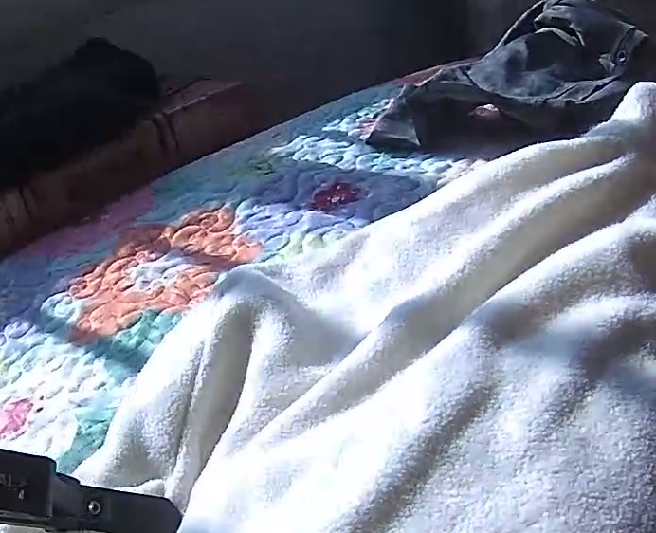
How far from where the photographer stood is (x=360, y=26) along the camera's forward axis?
1173 mm

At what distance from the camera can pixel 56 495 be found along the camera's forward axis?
0.206 metres

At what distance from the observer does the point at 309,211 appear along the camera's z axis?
1.971 feet

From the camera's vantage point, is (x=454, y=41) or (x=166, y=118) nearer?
(x=166, y=118)

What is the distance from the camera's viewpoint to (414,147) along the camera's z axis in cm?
68.1

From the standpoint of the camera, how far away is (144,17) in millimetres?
1000

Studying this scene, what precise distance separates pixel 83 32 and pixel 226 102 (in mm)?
310

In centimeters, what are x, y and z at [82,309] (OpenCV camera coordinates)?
(-19.6, 2.8, 54.3)

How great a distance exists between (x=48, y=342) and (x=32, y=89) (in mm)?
418

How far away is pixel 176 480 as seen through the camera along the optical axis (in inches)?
10.47

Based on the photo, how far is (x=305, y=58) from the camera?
114.2cm

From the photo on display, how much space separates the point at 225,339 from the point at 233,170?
41.9 centimetres

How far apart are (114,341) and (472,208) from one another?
0.294 m

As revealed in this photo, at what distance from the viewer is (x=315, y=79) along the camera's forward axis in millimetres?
1158

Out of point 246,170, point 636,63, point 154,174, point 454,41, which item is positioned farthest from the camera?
point 454,41

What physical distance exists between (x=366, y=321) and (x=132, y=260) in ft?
1.156

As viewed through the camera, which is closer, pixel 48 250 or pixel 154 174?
pixel 48 250

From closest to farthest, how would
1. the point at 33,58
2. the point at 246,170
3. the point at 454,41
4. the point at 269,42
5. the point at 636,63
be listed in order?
the point at 636,63 < the point at 246,170 < the point at 33,58 < the point at 269,42 < the point at 454,41

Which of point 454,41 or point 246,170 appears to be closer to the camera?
point 246,170

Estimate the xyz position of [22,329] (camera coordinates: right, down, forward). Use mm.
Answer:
(-253, 42, 545)

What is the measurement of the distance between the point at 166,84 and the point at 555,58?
1.725 ft

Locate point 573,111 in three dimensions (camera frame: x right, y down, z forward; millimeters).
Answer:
(211, -144, 593)

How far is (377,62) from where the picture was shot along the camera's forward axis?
1.203m
